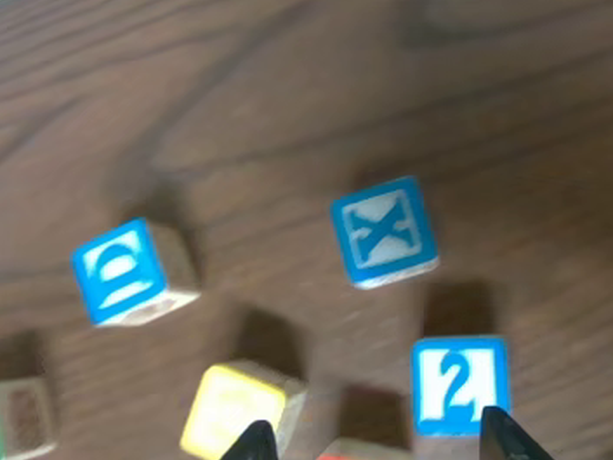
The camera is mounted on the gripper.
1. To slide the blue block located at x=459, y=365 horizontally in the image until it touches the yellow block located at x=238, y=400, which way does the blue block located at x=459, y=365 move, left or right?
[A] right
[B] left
[B]
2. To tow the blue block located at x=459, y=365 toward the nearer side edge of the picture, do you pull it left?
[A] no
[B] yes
[A]
